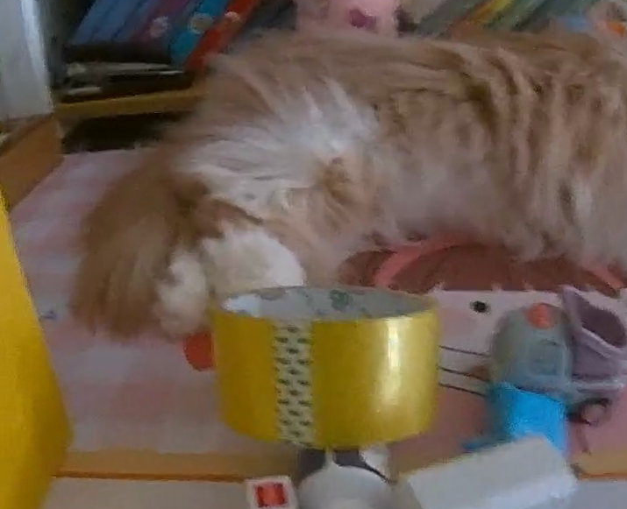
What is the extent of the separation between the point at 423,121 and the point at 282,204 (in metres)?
0.093

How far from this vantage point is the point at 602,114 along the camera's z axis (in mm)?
348

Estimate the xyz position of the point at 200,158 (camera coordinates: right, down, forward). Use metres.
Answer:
(-0.062, -0.055, 0.357)

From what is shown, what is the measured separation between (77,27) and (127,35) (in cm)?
5.6

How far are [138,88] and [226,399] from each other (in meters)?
0.435

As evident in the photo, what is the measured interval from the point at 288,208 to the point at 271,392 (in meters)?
0.155

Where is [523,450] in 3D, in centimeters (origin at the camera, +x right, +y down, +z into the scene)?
(6.4, 5.8, 18.6)

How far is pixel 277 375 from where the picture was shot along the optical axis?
0.667 ft

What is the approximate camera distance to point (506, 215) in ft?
1.199

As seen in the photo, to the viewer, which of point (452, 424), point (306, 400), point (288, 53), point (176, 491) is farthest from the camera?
point (288, 53)

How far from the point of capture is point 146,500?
0.737 feet

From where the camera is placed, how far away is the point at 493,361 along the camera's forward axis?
25.9 centimetres

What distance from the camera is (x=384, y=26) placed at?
0.512 meters

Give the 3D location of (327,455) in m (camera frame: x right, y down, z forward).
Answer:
(0.004, 0.064, 0.202)

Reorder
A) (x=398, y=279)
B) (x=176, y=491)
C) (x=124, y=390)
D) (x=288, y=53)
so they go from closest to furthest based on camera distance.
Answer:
(x=176, y=491) → (x=124, y=390) → (x=398, y=279) → (x=288, y=53)

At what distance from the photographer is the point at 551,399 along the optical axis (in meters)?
0.236

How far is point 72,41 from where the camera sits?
594 mm

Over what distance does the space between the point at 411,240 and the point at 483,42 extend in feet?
0.474

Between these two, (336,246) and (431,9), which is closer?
(336,246)

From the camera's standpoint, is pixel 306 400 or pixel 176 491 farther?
pixel 176 491

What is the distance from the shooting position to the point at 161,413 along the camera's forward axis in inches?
10.50

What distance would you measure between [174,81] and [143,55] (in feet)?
0.150

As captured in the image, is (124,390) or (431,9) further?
(431,9)
